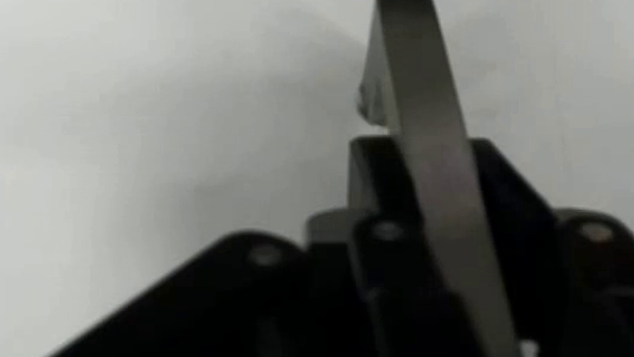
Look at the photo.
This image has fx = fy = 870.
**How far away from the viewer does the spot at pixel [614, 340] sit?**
about 4.0 inches

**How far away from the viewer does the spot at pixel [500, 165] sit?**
about 6.2 inches

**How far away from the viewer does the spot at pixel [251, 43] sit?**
about 8.2 inches

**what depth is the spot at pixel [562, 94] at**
about 8.1 inches

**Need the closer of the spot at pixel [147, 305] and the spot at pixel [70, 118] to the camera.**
the spot at pixel [147, 305]

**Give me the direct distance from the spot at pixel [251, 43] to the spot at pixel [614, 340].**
about 5.1 inches

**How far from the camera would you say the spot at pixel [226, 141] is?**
about 7.7 inches

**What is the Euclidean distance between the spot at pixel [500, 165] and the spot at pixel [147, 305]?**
about 2.9 inches

